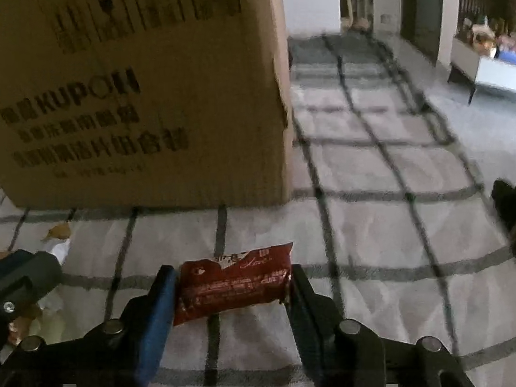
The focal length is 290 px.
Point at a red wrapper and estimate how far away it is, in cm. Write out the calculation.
Pixel: (219, 284)
Edges: (226, 256), (238, 307)
Size in the image = √((238 − 226)² + (307 − 256)²) = 52 px
Real size ≈ 2.1 cm
Depth = focal length × real size / size in the image = 290 × 2.1 / 52 = 11.7 cm
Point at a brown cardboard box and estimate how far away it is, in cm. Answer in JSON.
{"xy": [133, 77], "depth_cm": 11.2}
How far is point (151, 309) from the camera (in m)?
0.084
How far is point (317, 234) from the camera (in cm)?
15.1
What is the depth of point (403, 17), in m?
2.292
